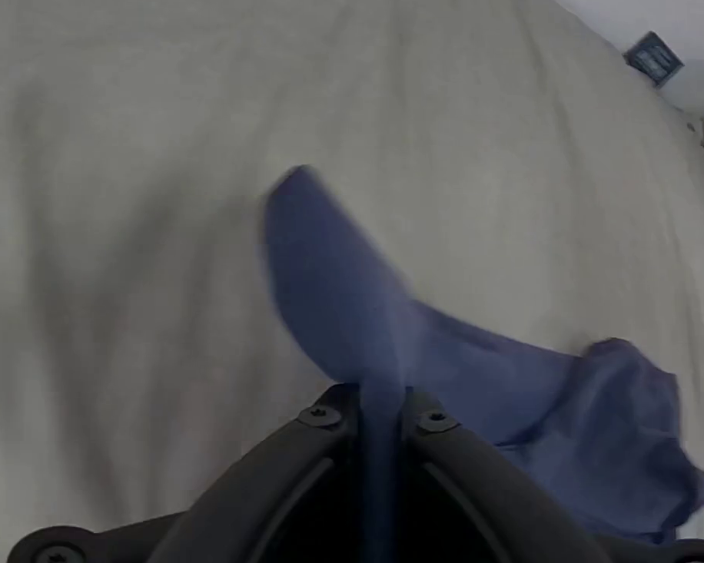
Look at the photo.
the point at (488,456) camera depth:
8 centimetres
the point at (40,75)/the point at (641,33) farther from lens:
the point at (641,33)
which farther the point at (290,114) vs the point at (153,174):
the point at (290,114)
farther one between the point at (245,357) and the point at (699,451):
the point at (699,451)
